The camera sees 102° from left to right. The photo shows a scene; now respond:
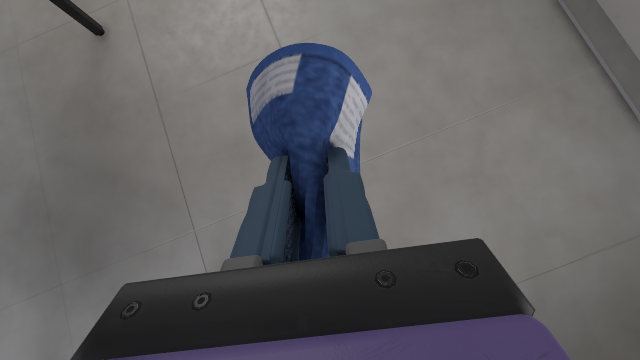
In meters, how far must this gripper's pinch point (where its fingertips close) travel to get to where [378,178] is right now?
0.892

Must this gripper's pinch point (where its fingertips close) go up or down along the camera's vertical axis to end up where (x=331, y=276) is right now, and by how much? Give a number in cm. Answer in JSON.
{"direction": "down", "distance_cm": 2.7}

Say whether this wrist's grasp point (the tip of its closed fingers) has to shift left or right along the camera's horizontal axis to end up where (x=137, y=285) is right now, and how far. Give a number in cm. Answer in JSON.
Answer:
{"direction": "left", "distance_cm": 4.4}

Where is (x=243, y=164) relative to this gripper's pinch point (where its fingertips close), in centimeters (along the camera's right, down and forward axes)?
(-30.9, -5.9, 92.4)

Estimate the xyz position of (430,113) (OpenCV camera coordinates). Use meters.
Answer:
(0.436, -0.262, 1.036)

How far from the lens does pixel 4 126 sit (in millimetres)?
1223

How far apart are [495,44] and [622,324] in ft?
3.529

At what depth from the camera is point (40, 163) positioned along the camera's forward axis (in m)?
1.172

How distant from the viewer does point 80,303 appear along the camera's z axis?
105.1cm

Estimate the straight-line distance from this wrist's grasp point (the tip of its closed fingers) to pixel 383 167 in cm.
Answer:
90.3

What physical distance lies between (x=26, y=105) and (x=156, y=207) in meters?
0.851

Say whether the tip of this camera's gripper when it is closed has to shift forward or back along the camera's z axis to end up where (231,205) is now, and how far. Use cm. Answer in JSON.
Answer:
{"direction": "forward", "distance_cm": 90.1}

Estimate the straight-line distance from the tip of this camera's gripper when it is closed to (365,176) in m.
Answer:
0.886

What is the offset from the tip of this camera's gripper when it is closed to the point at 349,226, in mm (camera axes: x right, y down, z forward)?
(15, 20, -65)

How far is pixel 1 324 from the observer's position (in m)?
1.069

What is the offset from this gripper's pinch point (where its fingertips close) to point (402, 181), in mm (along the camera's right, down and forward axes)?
(320, 10, 850)

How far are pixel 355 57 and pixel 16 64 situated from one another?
1.632 m

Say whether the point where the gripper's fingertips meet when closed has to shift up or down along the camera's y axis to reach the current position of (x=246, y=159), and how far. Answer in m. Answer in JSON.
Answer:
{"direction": "up", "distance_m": 0.080}

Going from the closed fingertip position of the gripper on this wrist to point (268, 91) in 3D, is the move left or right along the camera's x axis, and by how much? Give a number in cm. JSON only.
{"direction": "left", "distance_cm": 2.5}

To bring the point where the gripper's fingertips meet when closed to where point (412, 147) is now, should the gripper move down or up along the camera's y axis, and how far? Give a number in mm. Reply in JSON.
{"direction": "up", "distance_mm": 122}
